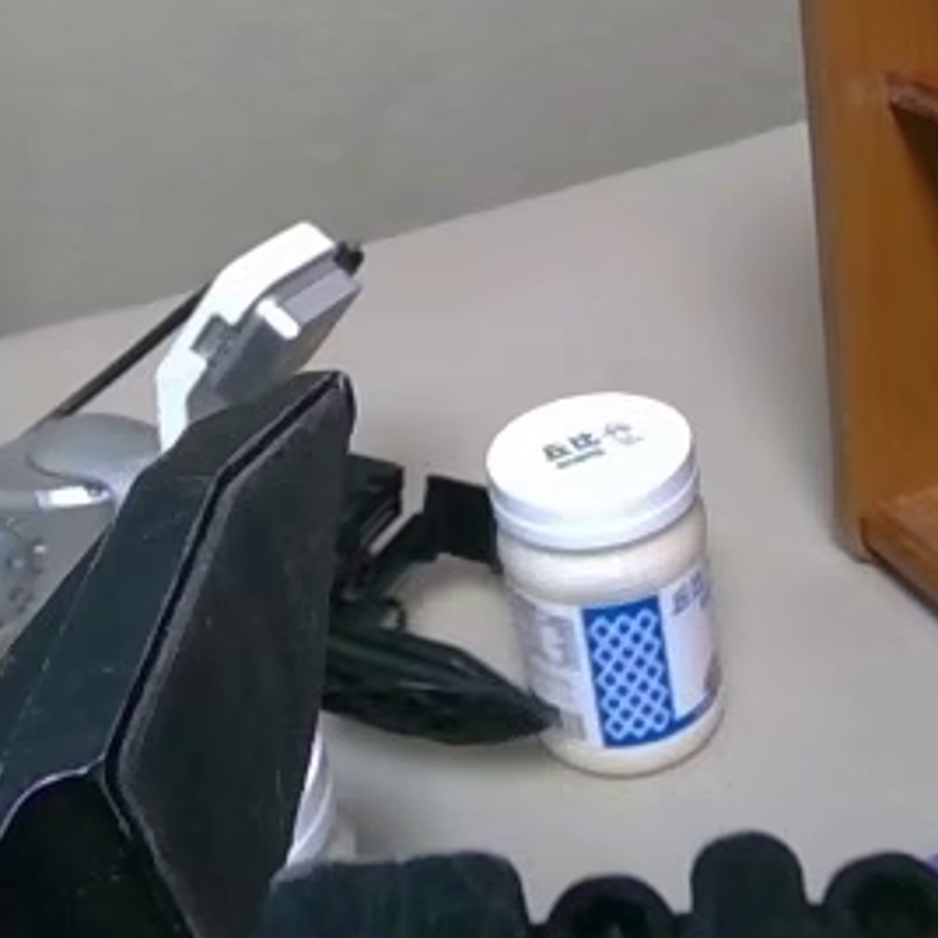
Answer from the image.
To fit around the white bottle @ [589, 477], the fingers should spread 6cm.
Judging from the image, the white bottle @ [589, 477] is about 11cm long.
